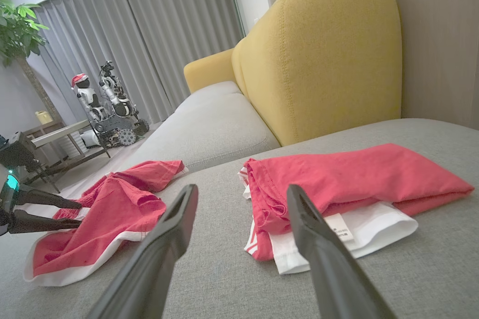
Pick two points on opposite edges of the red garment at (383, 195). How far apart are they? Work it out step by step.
Real span ≈ 22.3 cm
Opposite edges: (253, 210), (472, 186)
Span in pixels = √((472 − 253)² + (210 − 186)²) = 220 px
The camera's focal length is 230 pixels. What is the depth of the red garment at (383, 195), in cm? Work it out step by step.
Depth = focal length × real span ÷ span in pixels = 230 × 22.3 ÷ 220 = 23.3 cm
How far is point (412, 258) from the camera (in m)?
0.189
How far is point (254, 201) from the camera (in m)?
0.283
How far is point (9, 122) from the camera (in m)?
2.441
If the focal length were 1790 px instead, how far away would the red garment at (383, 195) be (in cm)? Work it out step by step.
Depth = focal length × real span ÷ span in pixels = 1790 × 22.3 ÷ 220 = 181.4 cm
